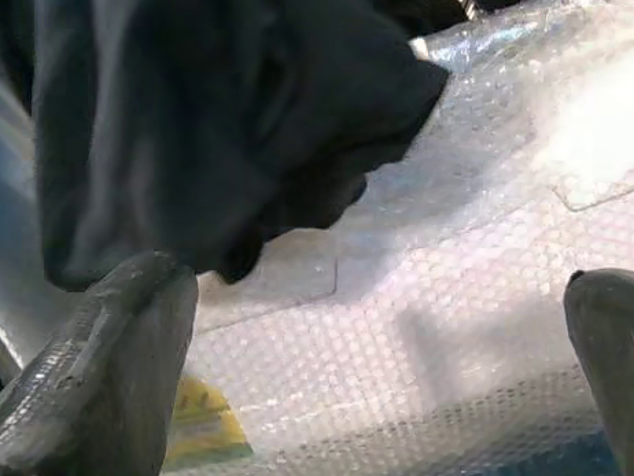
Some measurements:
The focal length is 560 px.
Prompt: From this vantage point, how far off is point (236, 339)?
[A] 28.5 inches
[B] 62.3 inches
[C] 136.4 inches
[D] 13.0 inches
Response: D

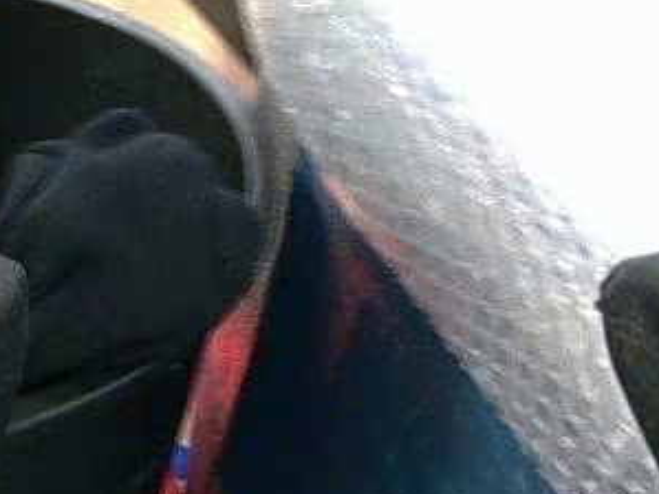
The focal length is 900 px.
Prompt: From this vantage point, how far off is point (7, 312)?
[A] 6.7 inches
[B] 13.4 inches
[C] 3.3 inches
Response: C

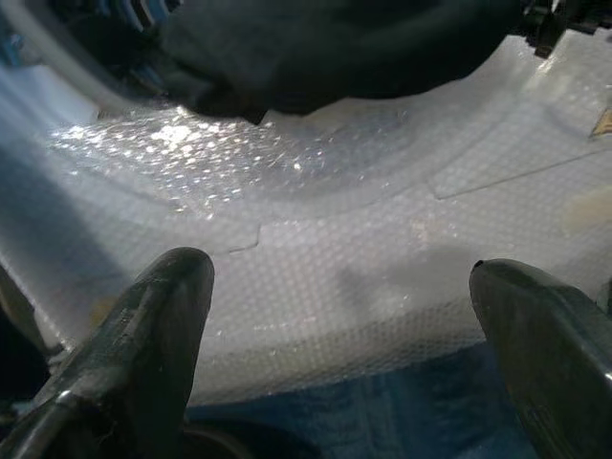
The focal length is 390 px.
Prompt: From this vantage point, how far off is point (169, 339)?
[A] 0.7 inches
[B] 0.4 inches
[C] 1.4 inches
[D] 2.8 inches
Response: D

